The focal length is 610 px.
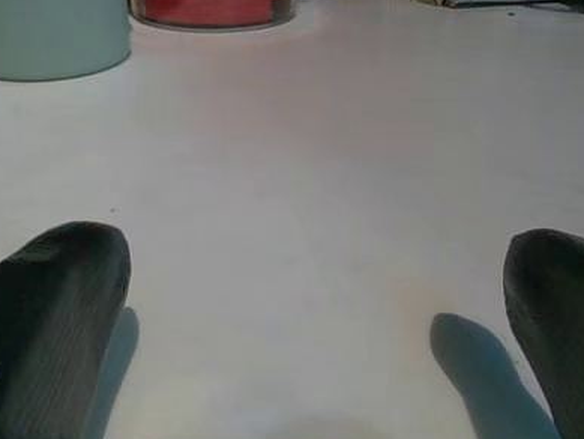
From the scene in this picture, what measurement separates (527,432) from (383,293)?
45 mm

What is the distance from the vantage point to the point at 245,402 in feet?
0.400

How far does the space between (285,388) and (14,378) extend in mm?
70

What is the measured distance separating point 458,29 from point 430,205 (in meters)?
0.223

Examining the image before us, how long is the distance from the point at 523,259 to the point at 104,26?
24.0 cm

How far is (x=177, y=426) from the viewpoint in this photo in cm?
11.6

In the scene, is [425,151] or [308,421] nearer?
[308,421]

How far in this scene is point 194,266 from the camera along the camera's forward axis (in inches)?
6.24

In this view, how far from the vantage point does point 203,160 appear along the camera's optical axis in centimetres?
21.1

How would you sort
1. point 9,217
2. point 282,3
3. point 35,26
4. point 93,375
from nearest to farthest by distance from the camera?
1. point 93,375
2. point 9,217
3. point 35,26
4. point 282,3

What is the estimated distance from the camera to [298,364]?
13.1cm

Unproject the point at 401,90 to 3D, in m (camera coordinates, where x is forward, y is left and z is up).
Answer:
(0.275, -0.049, 0.057)

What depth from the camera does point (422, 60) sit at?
1.042ft

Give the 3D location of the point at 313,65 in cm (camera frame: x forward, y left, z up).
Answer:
(30.6, -1.0, 7.7)

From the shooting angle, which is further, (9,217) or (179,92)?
(179,92)

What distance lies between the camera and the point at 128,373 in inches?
4.99

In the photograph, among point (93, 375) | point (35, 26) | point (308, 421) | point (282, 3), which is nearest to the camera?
point (93, 375)

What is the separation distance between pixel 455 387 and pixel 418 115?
147mm

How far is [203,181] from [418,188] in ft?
0.226

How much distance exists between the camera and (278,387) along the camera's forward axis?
12.6cm

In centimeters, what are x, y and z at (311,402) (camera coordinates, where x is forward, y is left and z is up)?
(12.3, -0.4, -3.6)

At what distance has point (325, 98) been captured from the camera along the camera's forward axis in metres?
0.266

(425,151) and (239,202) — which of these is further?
(425,151)
